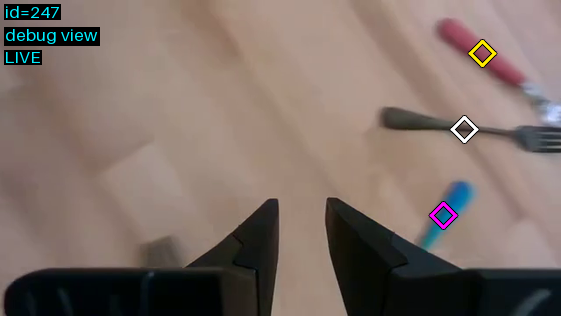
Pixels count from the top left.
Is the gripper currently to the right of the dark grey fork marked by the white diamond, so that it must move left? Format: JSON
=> {"result": false}
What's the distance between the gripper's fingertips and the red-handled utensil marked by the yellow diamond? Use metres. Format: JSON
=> {"result_m": 0.273}
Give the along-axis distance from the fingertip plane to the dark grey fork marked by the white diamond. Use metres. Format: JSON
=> {"result_m": 0.152}
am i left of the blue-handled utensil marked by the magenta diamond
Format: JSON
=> {"result": true}
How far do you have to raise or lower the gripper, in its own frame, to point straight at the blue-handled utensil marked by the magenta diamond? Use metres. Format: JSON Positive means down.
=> {"down_m": 0.072}
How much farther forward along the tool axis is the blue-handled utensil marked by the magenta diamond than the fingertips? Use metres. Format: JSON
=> {"result_m": 0.111}
